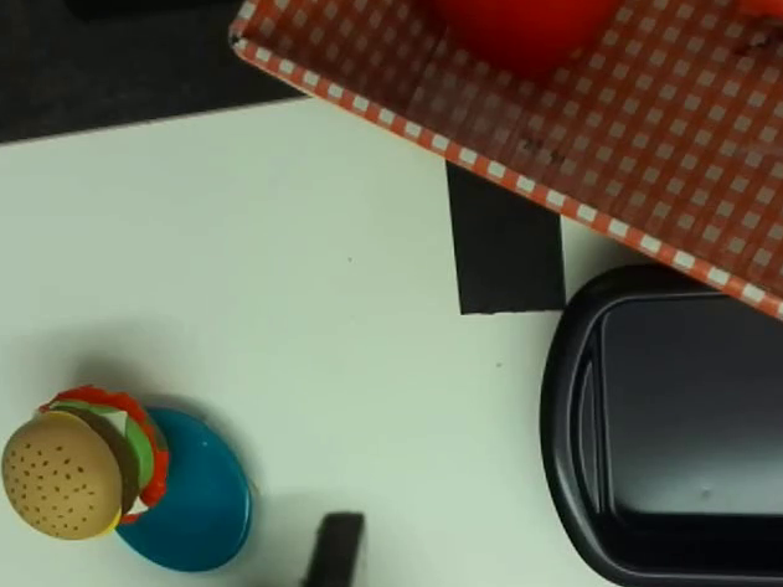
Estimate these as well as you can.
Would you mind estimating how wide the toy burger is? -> Around 7.8 centimetres.
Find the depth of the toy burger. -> Around 43.9 centimetres.
